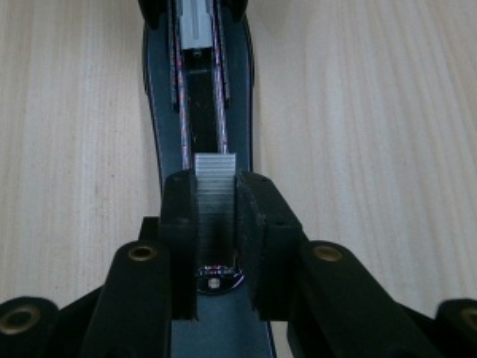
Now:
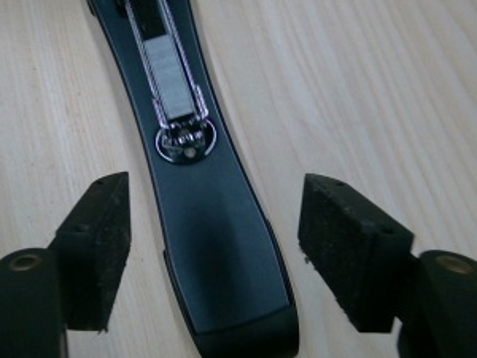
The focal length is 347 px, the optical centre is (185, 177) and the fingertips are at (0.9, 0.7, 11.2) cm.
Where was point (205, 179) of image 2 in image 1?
[225, 315]
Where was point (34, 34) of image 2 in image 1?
[83, 101]
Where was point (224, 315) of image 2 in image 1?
out of view
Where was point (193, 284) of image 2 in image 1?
out of view
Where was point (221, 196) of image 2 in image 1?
[239, 335]
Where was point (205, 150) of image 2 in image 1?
[232, 284]
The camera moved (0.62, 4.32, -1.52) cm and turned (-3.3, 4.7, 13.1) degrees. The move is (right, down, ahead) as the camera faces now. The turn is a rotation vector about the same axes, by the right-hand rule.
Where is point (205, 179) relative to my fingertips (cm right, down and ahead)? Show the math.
Same point in image 1: (225, 315)
Lens distortion: small
Without the rotation = (225, 315) rotated by (3.3, -4.7, -13.1) degrees = (223, 282)
Shift in y = 282 - 179 = 103 px
Pixels from centre = 282 - 177 = 105 px
Depth = (focal length * move down - pixels from centre * move ahead) / shift = (347 * 4.32 - 105 * (-1.52)) / 103 = (1499.04 - (-159.6)) / 103 = 1658.64 / 103 = 16.1 cm
Right of the camera = (x - centre x) * depth / focal length = (205 - 185) * 16.1 / 347 = 0.9 cm
Down from the camera = (y - centre y) * depth / focal length = (179 - 177) * 16.1 / 347 = 0.1 cm
From the fingertips = (right, down, depth) - fingertips = (0.9, 0.1, 16.1) - (0.9, 0.7, 11.2) = (0.0, -0.6, 4.9) cm
Would closing now pinch that exact spot? no
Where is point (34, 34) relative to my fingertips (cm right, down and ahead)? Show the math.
Same point in image 1: (83, 101)
Lens distortion: small
Without the rotation = (83, 101) rotated by (3.3, -4.7, -13.1) degrees = (32, 107)
Shift in y = 107 - 34 = 73 px
Pixels from centre = 107 - 177 = -70 px
Depth = (focal length * move down - pixels from centre * move ahead) / shift = (347 * 4.32 - (-70) * (-1.52)) / 73 = (1499.04 - 106.4) / 73 = 1392.64 / 73 = 19.1 cm
Right of the camera ≈ -8.4 cm
Down from the camera ≈ -7.9 cm
From the fingertips = (right, down, depth) - fingertips = (-8.4, -7.9, 19.1) - (0.9, 0.7, 11.2) = (-9.3, -8.6, 7.9) cm
Would closing now pinch that exact spot? no
